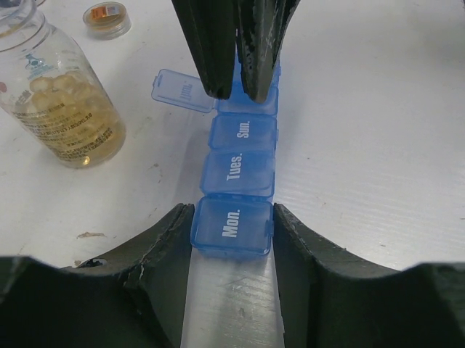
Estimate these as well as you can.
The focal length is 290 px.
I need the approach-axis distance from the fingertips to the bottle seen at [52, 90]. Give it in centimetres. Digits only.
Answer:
4.0
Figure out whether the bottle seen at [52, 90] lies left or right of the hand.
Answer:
left
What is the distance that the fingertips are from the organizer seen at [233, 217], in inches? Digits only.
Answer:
0.4
